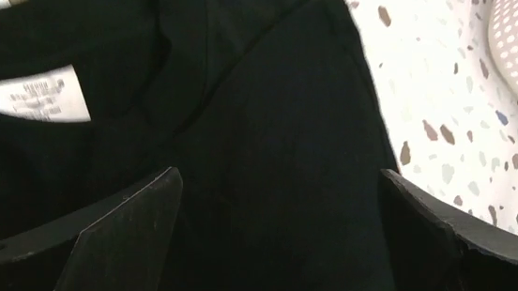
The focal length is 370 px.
Is it a move to the right to line the TCP up with the white label?
no
How far ahead along the tool axis is the white label from the TCP in metres? Digits only.
0.03
I need the approach-axis distance from the fingertips to the black t-shirt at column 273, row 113. (in metres) Digits only.
0.06
